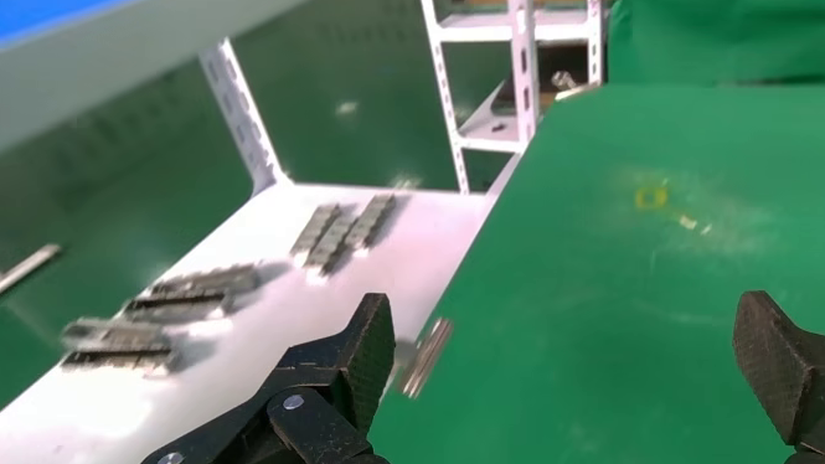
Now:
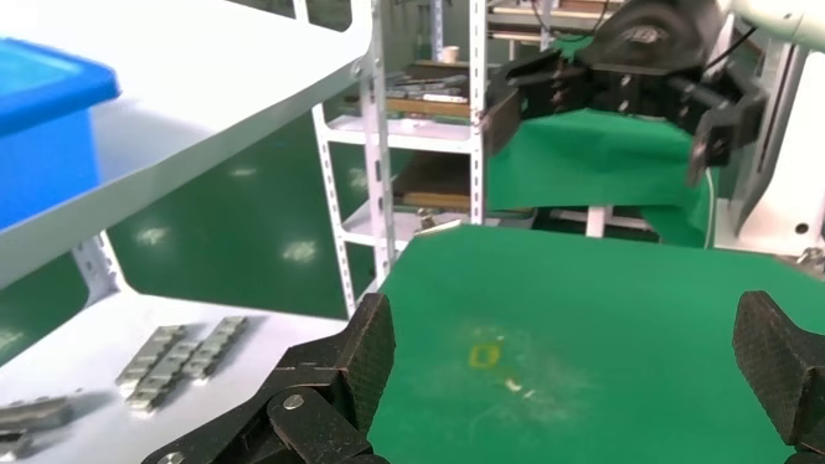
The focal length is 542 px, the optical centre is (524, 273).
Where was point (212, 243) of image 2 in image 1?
[338, 165]
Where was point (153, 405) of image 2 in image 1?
[325, 270]
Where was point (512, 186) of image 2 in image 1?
[636, 69]
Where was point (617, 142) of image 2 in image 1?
[755, 2]
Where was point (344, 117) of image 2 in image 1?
[453, 16]
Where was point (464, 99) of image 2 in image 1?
out of view
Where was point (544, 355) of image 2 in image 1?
[716, 194]
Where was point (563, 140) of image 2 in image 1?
[693, 8]
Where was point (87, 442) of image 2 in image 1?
[276, 301]
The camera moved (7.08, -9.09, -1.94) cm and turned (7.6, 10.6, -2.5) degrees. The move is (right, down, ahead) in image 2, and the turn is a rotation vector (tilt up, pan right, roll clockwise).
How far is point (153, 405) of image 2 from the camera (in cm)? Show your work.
In image 1: (325, 270)
Lens distortion: small
Corrected for the turn = (325, 270) rotated by (-7.6, -10.6, 2.5) degrees = (198, 334)
Disparity in y = 334 - 405 = -71 px
Pixels from centre = 334 - 273 = 61 px
Depth = (focal length * move down - pixels from centre * move ahead) / disparity = (542 * (-9.09) - 61 * (-1.94)) / (-71) = (-4926.78 - (-118.34)) / (-71) = -4808.44 / (-71) = 67.7 cm
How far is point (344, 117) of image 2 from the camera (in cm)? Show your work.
In image 1: (453, 16)
Lens distortion: small
Corrected for the turn = (453, 16) rotated by (-7.6, -10.6, 2.5) degrees = (364, 86)
Disparity in y = 86 - 117 = -31 px
Pixels from centre = 86 - 273 = -187 px
Depth = (focal length * move down - pixels from centre * move ahead) / disparity = (542 * (-9.09) - (-187) * (-1.94)) / (-31) = (-4926.78 - 362.78) / (-31) = -5289.56 / (-31) = 170.6 cm
